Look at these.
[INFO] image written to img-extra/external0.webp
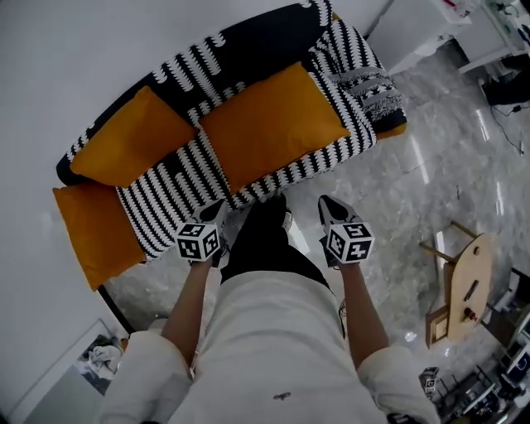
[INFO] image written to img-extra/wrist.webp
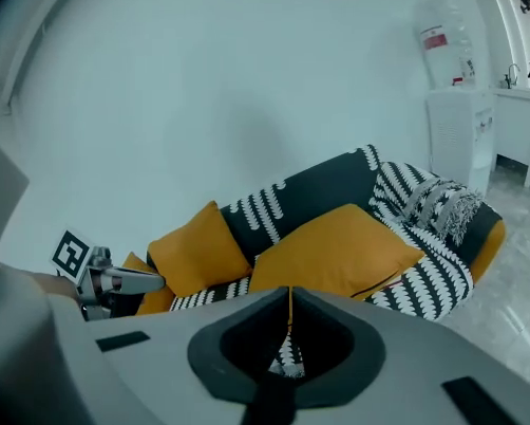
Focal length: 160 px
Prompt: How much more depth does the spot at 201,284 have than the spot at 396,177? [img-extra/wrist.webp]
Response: Roughly 25.5 cm farther from the camera.

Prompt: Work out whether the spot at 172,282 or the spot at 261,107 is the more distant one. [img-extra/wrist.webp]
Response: Looks like the spot at 172,282.

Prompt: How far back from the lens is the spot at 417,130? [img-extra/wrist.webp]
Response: About 59.4 cm from the camera.

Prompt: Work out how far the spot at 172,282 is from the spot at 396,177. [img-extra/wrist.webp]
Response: My estimate is 120.8 cm.

